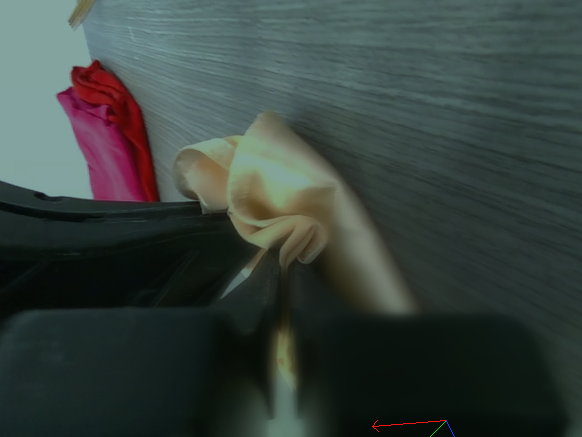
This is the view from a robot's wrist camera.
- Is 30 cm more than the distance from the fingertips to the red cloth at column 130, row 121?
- Yes
